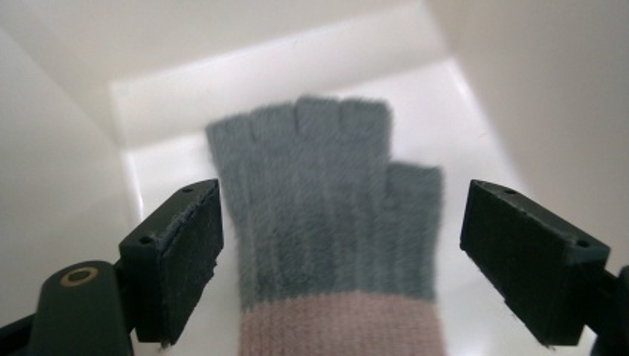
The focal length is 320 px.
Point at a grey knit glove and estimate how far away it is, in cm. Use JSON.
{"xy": [327, 215], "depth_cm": 17.4}
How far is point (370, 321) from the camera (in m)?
0.158
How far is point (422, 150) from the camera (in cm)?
18.5
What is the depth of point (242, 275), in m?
0.164
